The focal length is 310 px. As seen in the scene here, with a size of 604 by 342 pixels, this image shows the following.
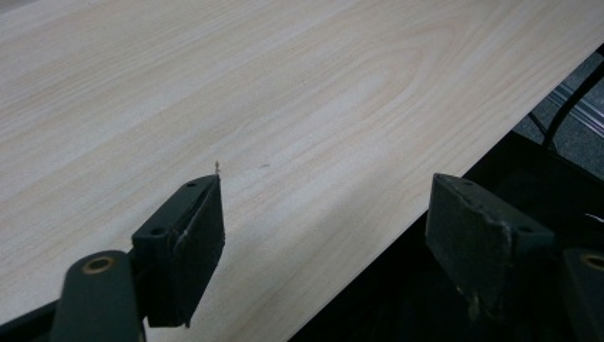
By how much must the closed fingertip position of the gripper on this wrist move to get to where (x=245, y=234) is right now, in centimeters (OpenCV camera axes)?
(-3.2, 1.8, 1.0)

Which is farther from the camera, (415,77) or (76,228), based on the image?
(415,77)

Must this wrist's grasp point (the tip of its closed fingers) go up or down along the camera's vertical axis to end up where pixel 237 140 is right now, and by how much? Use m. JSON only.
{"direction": "up", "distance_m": 0.021}

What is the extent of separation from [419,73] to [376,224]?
88 millimetres

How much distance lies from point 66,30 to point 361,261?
7.17 inches

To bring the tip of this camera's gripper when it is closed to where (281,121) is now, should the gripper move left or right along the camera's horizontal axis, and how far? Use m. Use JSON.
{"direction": "left", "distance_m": 0.019}

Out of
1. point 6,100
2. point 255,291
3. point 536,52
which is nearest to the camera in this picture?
point 255,291

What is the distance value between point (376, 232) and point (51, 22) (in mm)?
191

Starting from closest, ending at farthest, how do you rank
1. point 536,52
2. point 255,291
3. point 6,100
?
1. point 255,291
2. point 6,100
3. point 536,52

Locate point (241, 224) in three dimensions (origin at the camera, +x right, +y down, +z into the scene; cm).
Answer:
(-2.4, 2.1, 12.5)

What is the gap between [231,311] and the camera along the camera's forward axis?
0.112m

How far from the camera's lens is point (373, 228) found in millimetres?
129

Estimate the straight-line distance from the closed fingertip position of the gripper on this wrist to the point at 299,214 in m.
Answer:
0.021

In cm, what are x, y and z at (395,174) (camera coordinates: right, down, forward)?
(4.2, 0.1, 13.9)

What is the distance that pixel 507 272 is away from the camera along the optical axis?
2.59 inches

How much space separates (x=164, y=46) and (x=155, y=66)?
0.52 inches

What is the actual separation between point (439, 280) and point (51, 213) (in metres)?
0.209

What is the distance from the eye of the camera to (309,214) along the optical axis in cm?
12.9

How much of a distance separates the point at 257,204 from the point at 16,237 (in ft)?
0.297

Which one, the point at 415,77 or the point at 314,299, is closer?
the point at 314,299

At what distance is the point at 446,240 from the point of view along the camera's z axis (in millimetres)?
88

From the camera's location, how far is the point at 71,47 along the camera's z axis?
0.500ft

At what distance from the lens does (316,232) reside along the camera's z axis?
126 mm

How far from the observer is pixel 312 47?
16.5 centimetres

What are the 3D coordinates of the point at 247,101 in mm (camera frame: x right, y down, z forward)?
(-26, -33, 148)

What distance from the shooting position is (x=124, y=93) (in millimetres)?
144

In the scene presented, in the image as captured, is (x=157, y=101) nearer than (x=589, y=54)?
Yes
